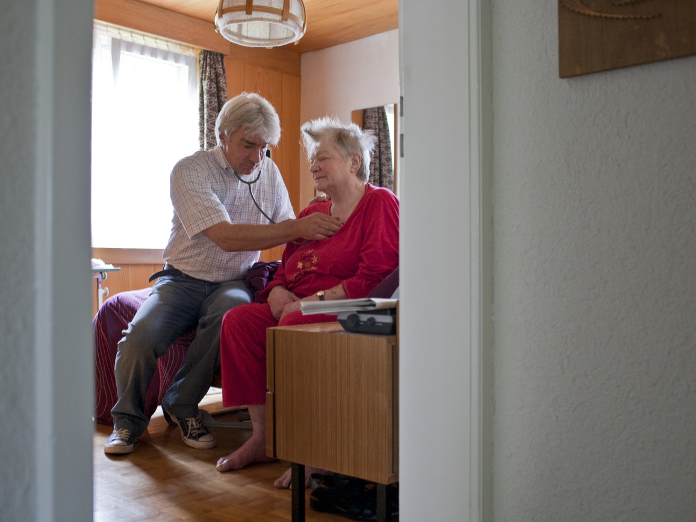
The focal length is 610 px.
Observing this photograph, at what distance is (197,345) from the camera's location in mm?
2329

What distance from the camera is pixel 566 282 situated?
3.47 ft

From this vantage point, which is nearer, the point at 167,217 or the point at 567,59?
the point at 567,59

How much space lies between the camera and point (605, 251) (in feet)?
3.33

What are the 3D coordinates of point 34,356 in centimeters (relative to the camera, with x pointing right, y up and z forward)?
(-27, -8, 53)

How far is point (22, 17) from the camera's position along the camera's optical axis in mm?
530

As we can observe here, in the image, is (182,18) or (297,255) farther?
(182,18)

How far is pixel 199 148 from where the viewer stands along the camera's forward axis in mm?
4295

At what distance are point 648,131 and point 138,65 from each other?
12.2 feet

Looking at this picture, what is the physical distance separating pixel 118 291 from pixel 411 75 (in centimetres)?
324

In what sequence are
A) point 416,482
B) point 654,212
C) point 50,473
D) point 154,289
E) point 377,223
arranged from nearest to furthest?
1. point 50,473
2. point 654,212
3. point 416,482
4. point 377,223
5. point 154,289

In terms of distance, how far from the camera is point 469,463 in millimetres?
1094

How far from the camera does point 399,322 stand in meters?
1.22

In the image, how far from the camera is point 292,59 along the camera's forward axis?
4.95 metres

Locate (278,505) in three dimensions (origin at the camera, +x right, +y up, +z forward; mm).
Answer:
(-194, -681, 1701)

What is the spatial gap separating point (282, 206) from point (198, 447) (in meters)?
1.05

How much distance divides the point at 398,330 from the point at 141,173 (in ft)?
10.4

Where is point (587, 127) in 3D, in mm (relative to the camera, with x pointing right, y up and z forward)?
(404, 224, 1037)

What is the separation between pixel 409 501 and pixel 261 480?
87 centimetres

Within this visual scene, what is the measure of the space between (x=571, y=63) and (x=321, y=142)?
1.28 metres

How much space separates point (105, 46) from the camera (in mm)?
3830

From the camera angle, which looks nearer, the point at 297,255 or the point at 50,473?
the point at 50,473

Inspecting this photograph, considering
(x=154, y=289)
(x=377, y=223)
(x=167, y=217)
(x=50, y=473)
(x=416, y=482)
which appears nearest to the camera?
(x=50, y=473)
